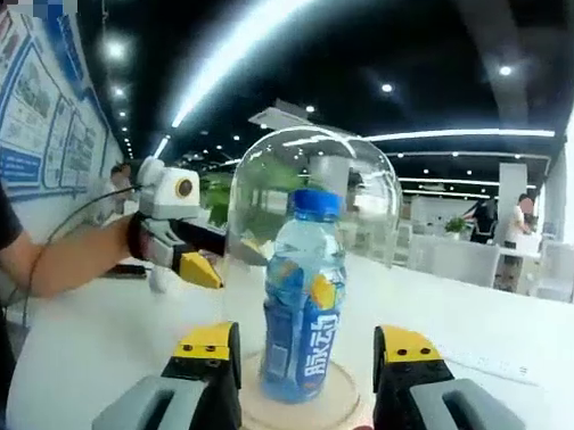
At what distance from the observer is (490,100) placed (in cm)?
209.3

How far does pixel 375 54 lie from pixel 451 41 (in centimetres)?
91.9

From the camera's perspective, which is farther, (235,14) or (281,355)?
(235,14)

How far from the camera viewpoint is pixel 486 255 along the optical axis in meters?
0.738

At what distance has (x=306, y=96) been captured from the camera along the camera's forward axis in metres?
3.379

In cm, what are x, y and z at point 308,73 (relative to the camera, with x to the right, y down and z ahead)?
(24.7, -189.6, 282.5)

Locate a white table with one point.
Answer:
[526, 369]

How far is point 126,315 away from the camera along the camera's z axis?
1.008 feet

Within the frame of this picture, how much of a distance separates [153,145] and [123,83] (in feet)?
7.659

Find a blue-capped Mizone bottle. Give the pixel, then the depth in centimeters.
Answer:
(304, 295), 17.9 centimeters

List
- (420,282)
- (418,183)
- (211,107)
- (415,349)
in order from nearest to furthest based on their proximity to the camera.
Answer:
(415,349), (420,282), (211,107), (418,183)

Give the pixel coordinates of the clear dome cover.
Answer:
(316,198)

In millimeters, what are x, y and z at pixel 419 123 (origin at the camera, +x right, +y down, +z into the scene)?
(2132, -1500, 3294)

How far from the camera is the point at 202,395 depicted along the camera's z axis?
5.4 cm

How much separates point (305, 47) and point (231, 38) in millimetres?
884

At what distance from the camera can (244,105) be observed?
386.9cm

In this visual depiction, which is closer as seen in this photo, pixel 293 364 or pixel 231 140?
pixel 293 364

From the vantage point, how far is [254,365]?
0.247 metres

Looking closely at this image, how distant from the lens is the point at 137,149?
17.373 feet

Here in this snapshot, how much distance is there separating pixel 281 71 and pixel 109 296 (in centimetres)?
327.6
